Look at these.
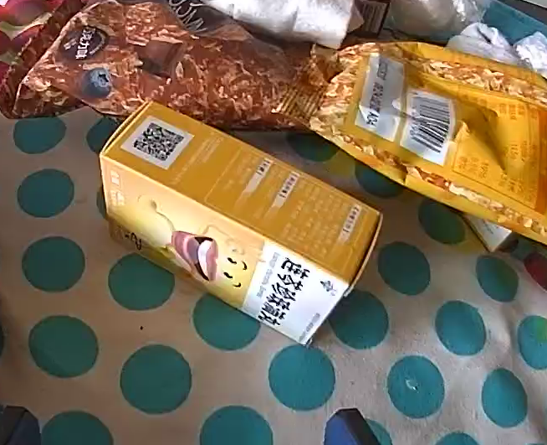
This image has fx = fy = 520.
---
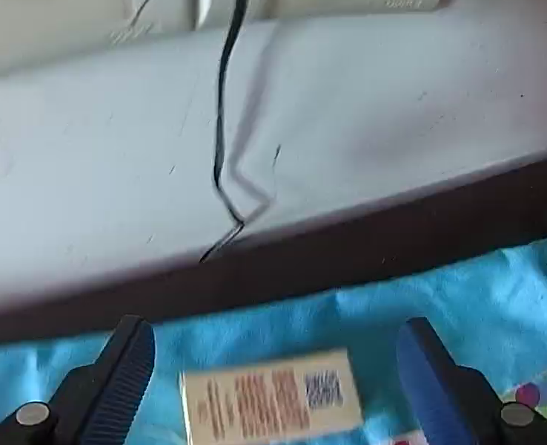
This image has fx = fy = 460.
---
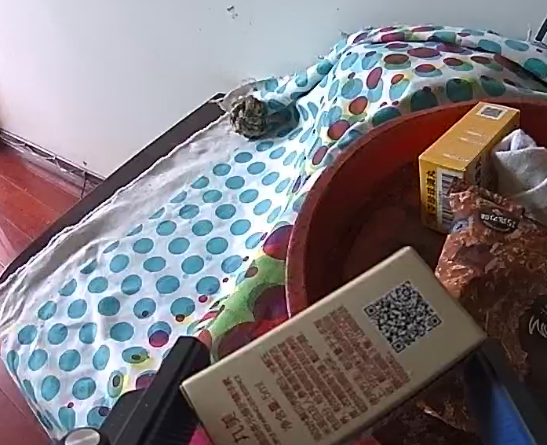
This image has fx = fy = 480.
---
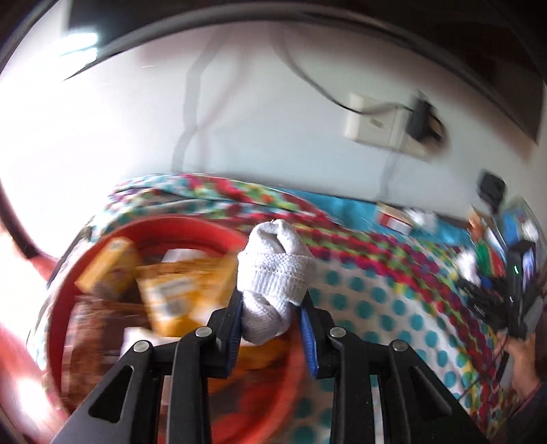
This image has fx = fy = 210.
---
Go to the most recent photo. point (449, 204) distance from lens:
37.0 centimetres.
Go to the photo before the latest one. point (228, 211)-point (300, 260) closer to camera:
Point (300, 260).
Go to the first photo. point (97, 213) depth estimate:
19.2 centimetres.
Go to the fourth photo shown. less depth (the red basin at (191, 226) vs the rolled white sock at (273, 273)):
The rolled white sock.
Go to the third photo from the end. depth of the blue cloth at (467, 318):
19.8 centimetres.
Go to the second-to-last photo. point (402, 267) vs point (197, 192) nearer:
Point (402, 267).
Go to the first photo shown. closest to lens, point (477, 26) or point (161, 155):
Point (161, 155).
